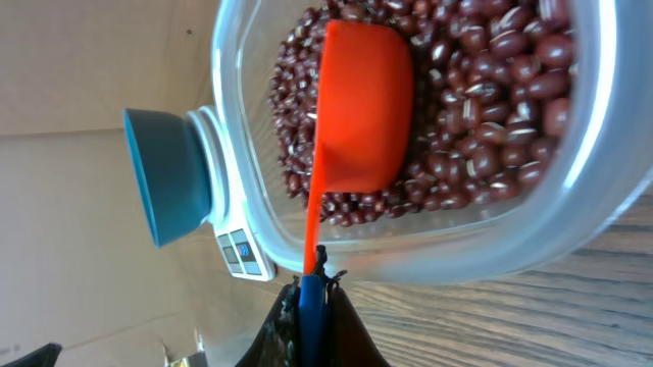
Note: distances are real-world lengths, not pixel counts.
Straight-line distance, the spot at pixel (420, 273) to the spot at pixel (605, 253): 7 cm.
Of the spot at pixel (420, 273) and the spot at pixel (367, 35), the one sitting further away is the spot at pixel (367, 35).
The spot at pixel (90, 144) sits 98 cm from the camera.
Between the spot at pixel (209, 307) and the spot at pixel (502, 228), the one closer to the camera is the spot at pixel (502, 228).
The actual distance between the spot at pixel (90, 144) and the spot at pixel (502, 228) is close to 118 cm.
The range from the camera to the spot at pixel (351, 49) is 10 cm.
